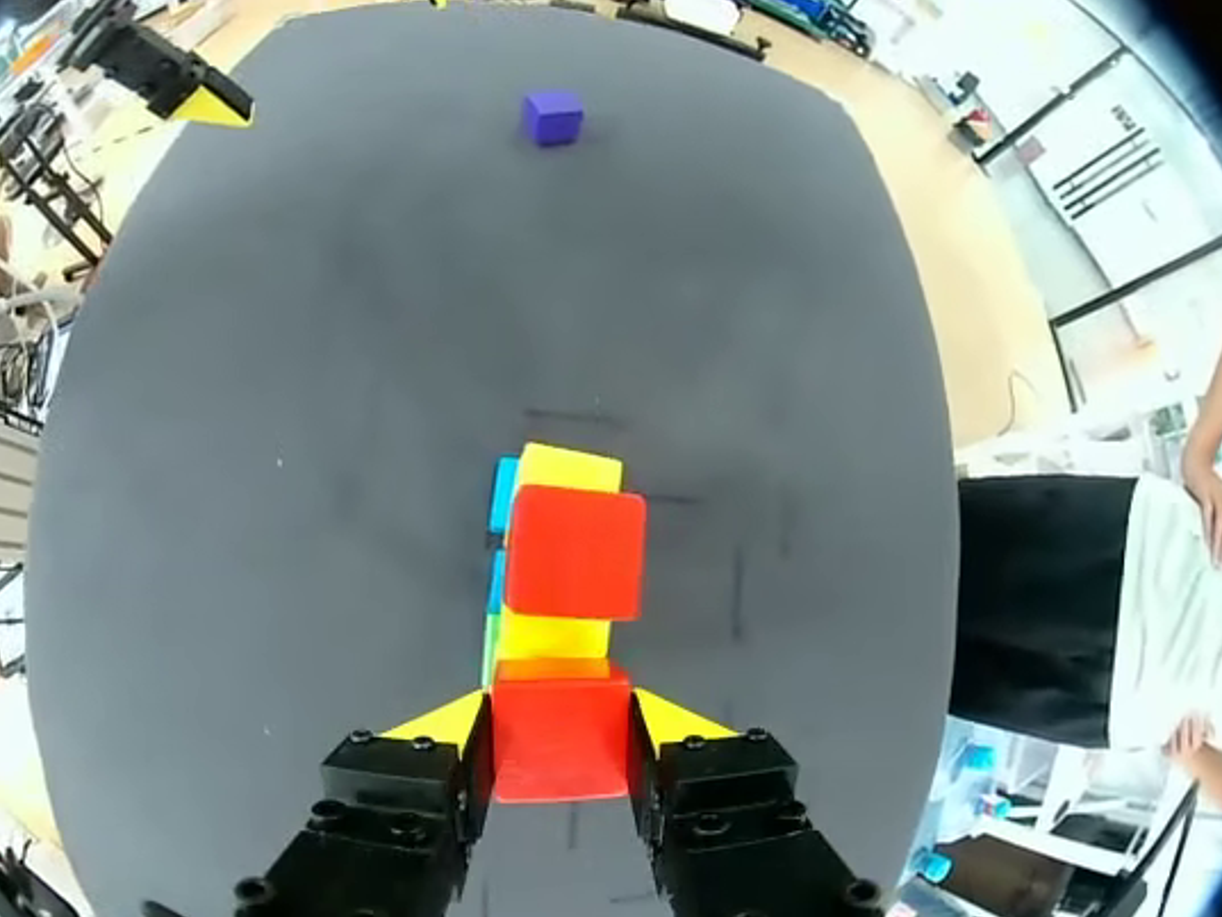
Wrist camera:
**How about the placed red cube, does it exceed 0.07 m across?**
No.

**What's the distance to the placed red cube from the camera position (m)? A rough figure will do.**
0.11 m.

